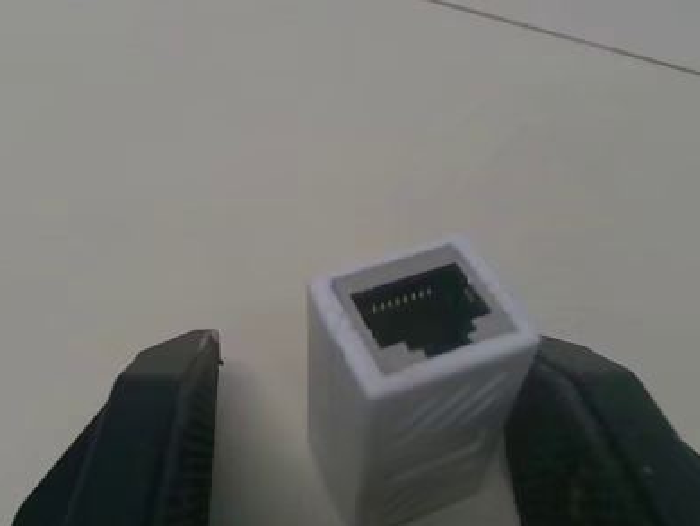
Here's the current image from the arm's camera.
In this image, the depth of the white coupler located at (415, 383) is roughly 73 millimeters.
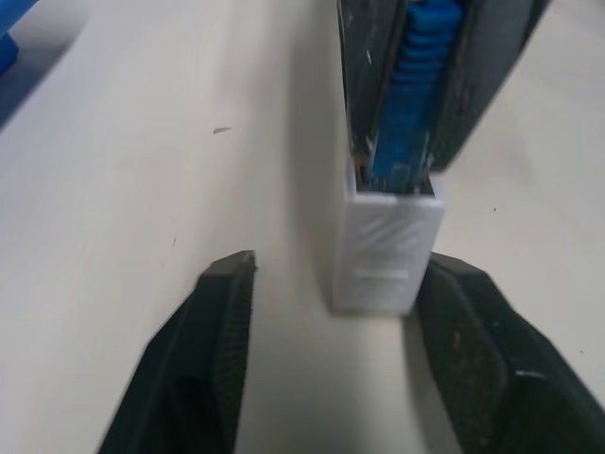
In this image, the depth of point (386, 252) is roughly 76 millimeters.
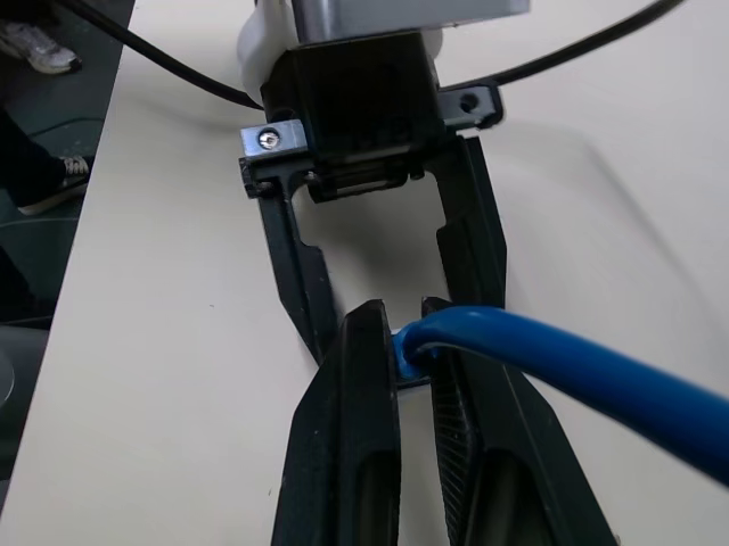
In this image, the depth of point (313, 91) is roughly 118 millimeters.
